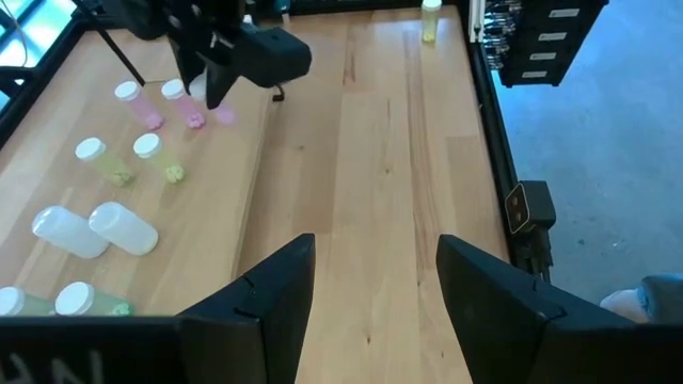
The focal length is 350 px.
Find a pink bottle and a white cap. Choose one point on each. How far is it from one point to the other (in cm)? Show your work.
Pink bottle: at (129, 94), depth ≈ 40.0 cm
White cap: at (75, 300), depth ≈ 27.2 cm
Gap across the image ≈ 20.5 cm
Depth gap = 40.0 − 27.2 = 12.8 cm
Total distance = √(gap across the image² + depth gap²) = √(20.5² + 12.8²) = 24.2 cm
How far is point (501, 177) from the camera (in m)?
0.412
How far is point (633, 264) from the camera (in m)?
1.127
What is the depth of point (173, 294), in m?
0.331
